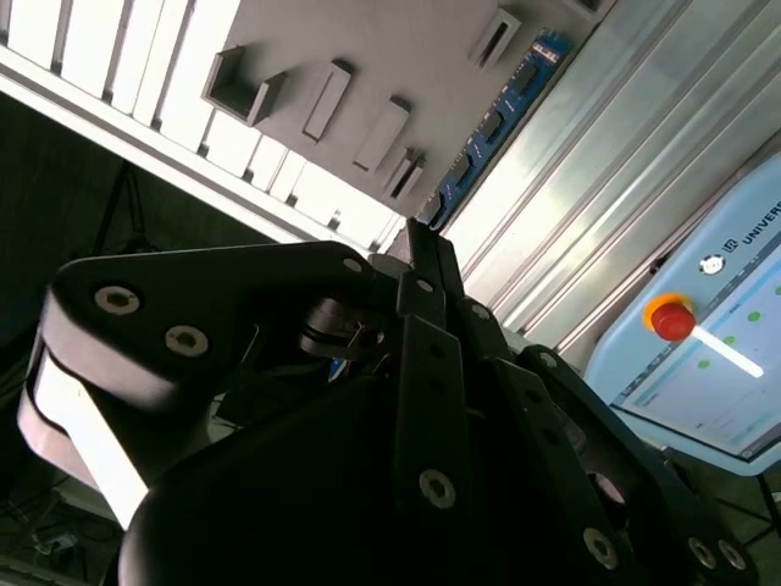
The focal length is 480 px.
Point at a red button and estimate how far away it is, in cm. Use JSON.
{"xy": [674, 322], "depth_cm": 36.2}
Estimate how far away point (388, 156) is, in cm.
36.3
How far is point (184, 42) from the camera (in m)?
0.340
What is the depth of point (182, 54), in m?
0.345
